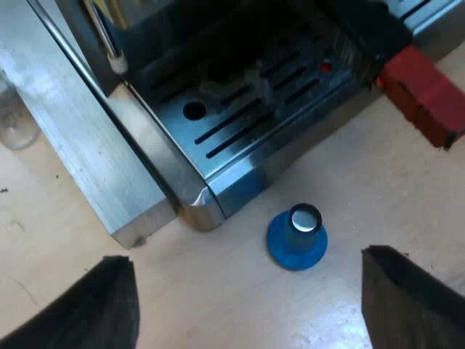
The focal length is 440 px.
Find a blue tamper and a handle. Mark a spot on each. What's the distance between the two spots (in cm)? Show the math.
Blue tamper: at (296, 238), depth ≈ 31.5 cm
Handle: at (425, 102), depth ≈ 19.8 cm
Gap in the image plane ≈ 8.6 cm
Depth gap = 31.5 - 19.8 = 11.7 cm
Total distance = sqrt(gap in the image plane^2 + depth gap^2) = sqrt(8.6^2 + 11.7^2) = 14.5 cm
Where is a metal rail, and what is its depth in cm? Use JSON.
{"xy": [80, 138], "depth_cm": 35.7}
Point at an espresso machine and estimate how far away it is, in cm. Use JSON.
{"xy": [218, 87], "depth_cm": 36.3}
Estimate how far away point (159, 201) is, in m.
0.34
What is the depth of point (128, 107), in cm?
36.3
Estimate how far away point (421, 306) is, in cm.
8.6
